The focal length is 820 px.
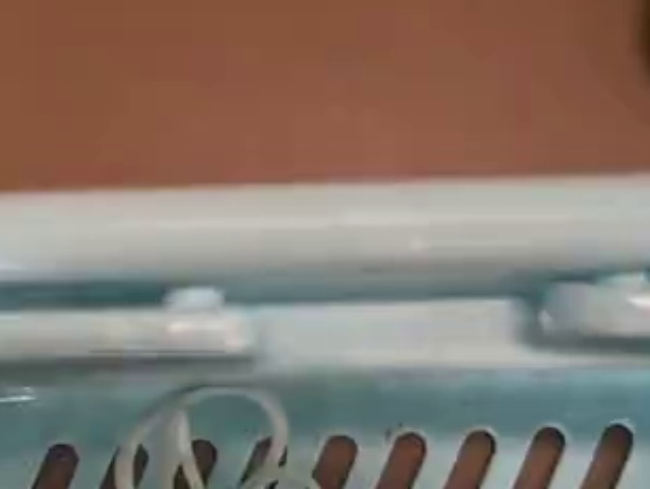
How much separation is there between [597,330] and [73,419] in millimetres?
198

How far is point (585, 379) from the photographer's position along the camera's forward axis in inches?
10.29

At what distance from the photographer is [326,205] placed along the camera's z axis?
0.08m

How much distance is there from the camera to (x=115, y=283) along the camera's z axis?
8.1cm

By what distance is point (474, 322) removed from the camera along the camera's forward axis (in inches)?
3.70

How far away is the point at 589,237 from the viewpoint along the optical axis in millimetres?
82

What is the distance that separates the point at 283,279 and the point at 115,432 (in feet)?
0.60

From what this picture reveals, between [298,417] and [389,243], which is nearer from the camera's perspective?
[389,243]

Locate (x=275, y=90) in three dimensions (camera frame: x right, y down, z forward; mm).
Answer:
(-16, -47, 260)

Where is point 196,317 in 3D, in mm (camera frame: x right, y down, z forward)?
(-13, 8, 83)

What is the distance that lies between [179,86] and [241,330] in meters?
0.19

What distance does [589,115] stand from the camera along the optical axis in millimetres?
267

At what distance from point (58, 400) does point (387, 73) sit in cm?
14.4

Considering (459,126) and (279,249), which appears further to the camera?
(459,126)

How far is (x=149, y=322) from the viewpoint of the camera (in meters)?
0.08

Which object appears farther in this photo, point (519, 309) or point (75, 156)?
point (75, 156)

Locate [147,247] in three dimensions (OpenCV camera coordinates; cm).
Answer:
(-1.7, 0.0, 7.9)

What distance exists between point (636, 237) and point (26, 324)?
0.06m

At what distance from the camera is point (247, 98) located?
259 mm

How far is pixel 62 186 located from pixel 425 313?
7.31 inches

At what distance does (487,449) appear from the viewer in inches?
10.24
